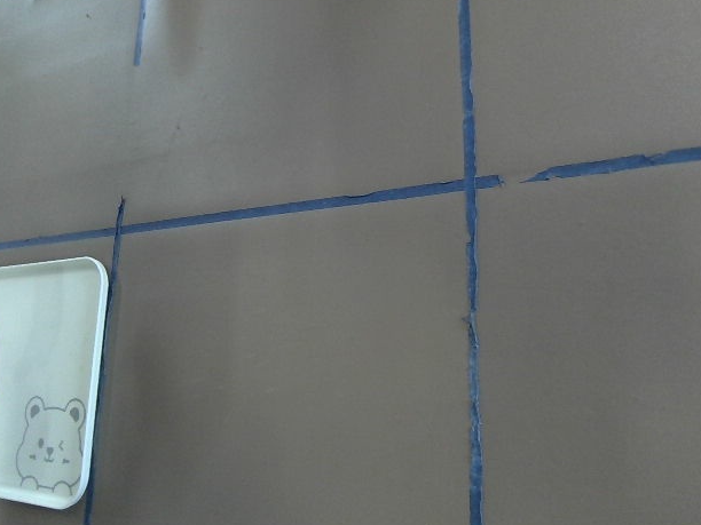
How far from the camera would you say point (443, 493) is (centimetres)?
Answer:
39.4 cm
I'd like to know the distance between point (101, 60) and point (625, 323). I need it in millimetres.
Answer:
666 mm
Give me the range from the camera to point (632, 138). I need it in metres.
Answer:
0.382 m
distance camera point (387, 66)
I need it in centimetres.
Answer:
48.4 cm
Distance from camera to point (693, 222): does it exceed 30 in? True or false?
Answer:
False
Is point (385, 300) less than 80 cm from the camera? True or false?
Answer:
True
